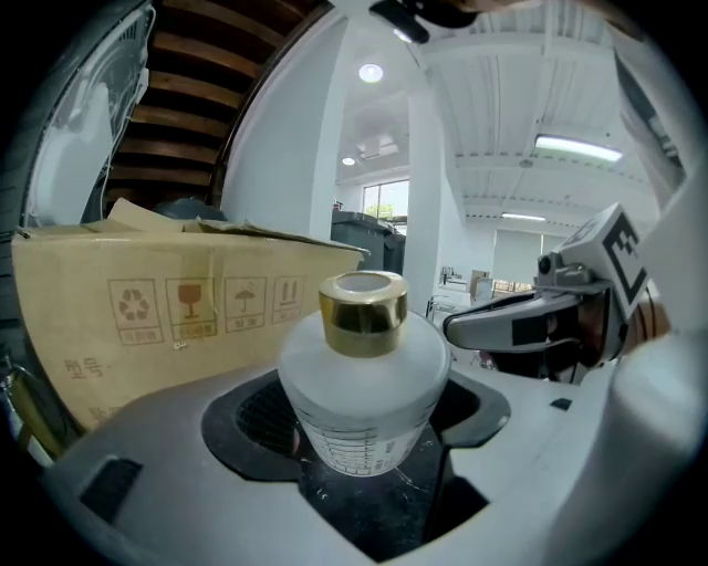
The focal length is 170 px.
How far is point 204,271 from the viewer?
133mm

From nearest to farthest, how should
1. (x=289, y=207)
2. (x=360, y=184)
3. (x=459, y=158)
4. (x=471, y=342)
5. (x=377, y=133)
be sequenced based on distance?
(x=471, y=342) → (x=289, y=207) → (x=459, y=158) → (x=377, y=133) → (x=360, y=184)

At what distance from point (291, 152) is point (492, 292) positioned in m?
6.722

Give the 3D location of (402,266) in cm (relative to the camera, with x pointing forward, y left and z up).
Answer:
(146.4, -41.0, 11.9)

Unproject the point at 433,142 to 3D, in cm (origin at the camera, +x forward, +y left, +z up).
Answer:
(98.4, -58.0, 104.9)

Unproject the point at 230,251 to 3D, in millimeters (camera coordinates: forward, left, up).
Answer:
(149, 131, 30)

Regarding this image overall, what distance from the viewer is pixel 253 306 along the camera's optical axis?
0.186 metres

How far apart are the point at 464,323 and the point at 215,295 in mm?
236

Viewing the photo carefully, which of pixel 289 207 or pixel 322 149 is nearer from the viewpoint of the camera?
pixel 322 149

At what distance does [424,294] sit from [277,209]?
1.048 meters

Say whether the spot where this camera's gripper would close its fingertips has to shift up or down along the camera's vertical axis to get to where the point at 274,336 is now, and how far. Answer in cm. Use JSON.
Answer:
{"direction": "down", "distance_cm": 2.9}

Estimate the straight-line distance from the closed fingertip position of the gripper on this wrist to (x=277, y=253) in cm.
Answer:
15.9

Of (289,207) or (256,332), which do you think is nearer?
(256,332)

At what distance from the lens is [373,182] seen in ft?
22.846

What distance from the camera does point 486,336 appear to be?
102 millimetres

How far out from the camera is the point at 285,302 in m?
0.223

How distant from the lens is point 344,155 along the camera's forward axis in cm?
554.4

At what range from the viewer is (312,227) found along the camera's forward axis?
1.674 feet

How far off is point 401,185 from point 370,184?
1459 mm

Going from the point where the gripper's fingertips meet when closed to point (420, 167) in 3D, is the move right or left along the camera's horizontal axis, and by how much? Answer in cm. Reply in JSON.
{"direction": "right", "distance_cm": 47.6}

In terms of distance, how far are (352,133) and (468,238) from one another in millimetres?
5215

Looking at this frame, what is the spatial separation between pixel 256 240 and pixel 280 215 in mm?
535

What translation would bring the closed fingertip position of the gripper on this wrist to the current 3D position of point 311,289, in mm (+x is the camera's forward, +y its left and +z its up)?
(146, 78, 39)

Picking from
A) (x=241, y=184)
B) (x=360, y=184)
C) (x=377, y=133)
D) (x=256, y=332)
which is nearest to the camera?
(x=256, y=332)

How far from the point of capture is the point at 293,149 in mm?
556

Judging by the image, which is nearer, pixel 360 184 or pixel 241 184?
pixel 241 184

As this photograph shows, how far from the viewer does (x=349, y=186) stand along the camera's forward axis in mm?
7569
